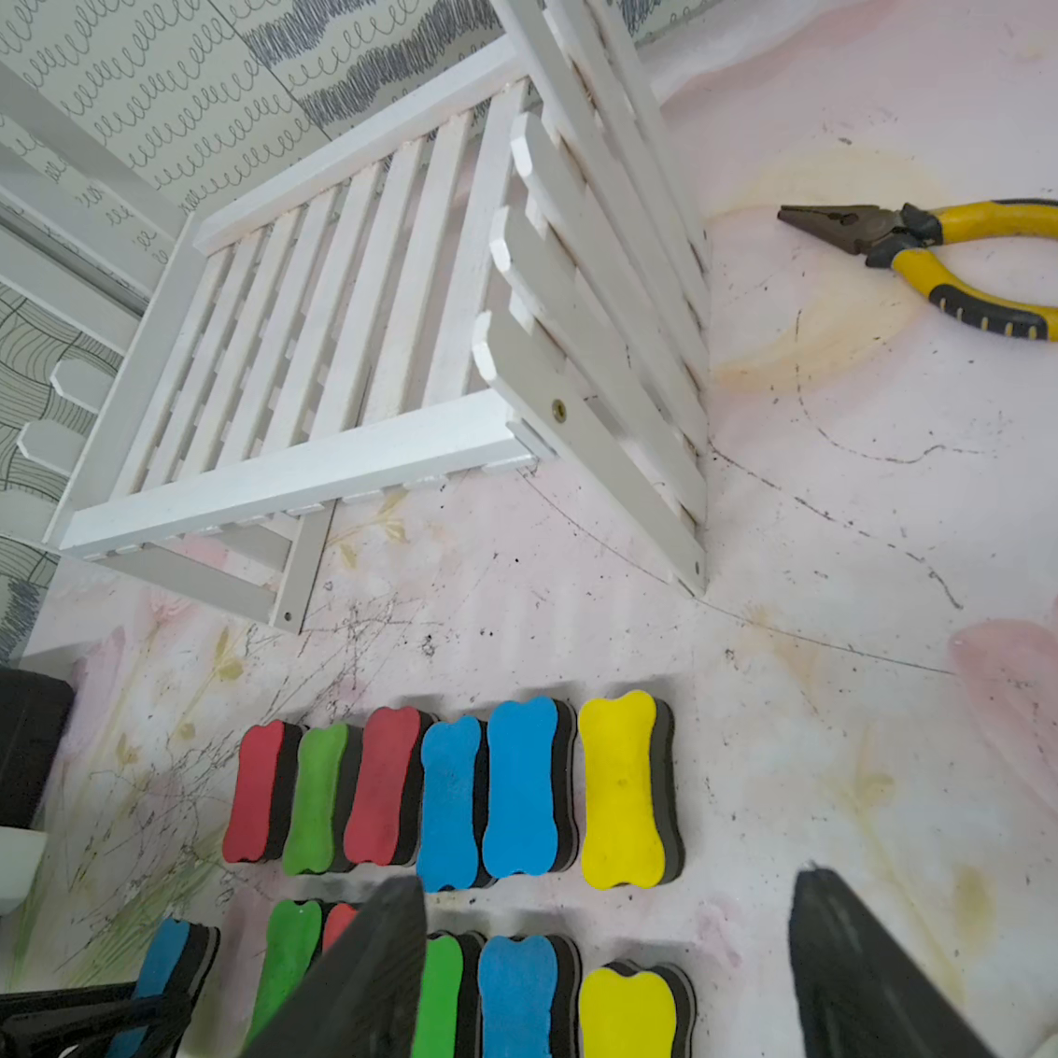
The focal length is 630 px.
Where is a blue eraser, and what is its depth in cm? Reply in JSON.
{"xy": [451, 740], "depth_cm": 30.8}
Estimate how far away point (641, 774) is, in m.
0.254
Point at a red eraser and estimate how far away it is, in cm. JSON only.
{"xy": [388, 787], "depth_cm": 31.7}
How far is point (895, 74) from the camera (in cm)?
35.5
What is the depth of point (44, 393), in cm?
71.1
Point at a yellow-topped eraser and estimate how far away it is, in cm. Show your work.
Pixel: (625, 729)
Endpoints: (585, 791), (672, 787)
Size in pixels = sqrt((672 - 585)**2 + (791 - 787)**2) = 87 px
Actual size ~ 3.6 cm
Distance = focal length * actual size / size in pixels = 630 * 3.6 / 87 = 26.1 cm
